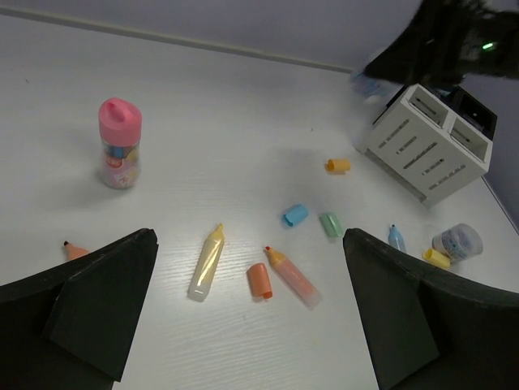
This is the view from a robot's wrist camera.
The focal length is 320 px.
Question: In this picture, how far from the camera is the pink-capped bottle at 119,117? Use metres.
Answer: 0.310 metres

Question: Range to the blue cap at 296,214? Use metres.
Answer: 0.475 metres

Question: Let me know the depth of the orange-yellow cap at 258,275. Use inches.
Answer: 15.9 inches

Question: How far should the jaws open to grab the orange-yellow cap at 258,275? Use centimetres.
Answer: 2.5 centimetres

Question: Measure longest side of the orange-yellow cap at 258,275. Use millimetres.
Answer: 42 millimetres

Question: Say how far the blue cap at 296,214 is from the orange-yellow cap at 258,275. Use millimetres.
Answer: 117 millimetres

